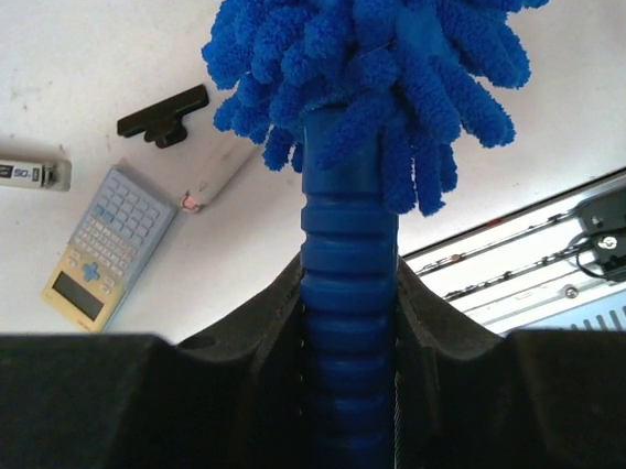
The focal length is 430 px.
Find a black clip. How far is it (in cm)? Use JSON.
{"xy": [163, 117], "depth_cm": 41.9}
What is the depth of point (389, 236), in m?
0.112
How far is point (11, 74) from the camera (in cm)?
46.0
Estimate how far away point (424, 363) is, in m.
0.065
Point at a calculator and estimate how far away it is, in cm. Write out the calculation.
Position in the image: (108, 248)
Edges: (67, 320), (147, 184)
Size in the image = √((147 - 67)² + (320 - 184)²) = 158 px
True size ≈ 16.5 cm
Distance = focal length × true size / size in the image = 430 × 16.5 / 158 = 44.9 cm
